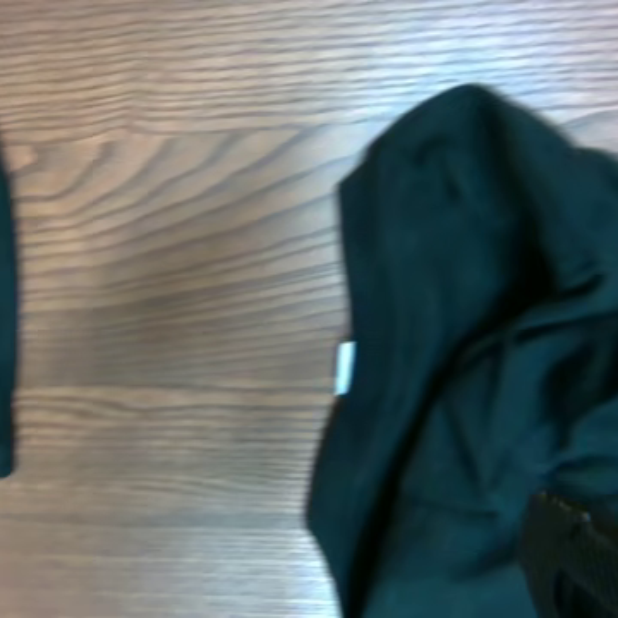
| the black T-shirt at (567,344) from gripper fingertips (metres) | 0.201 |
| gap fingertips the small white neck label at (344,364) (metres) | 0.183 |
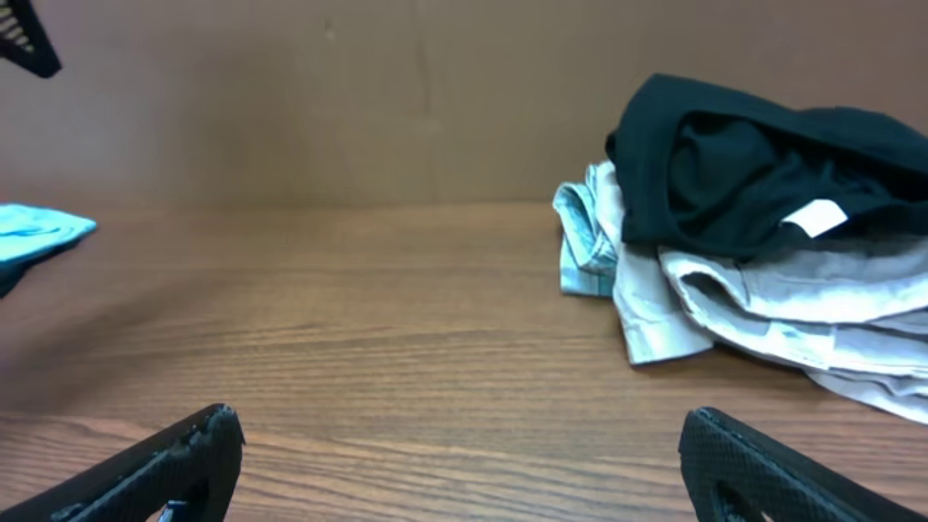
| the black T-shirt at (754,161) from gripper fingertips (metres) | 0.340 |
